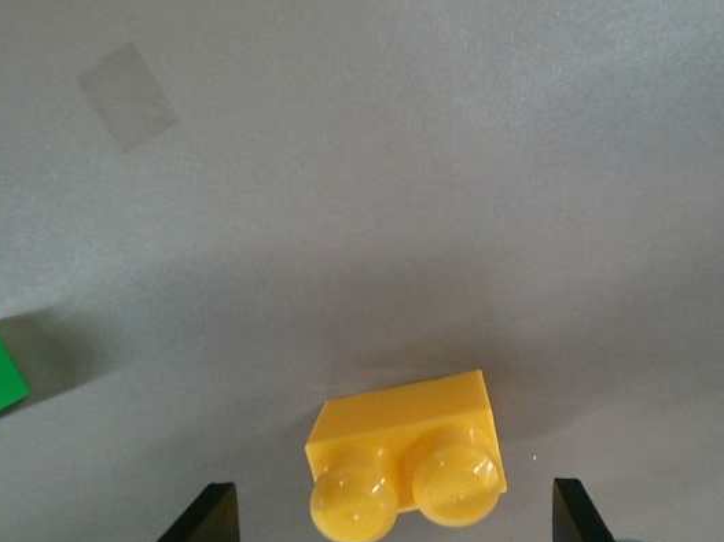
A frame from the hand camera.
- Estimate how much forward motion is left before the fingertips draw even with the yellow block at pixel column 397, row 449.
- roughly 1.1 cm
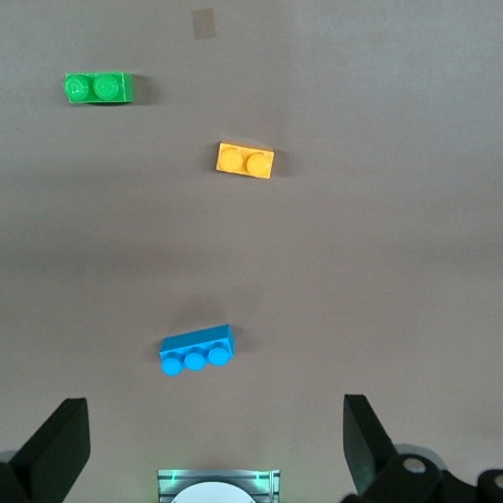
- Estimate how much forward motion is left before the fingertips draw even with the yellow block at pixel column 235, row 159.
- roughly 33.2 cm
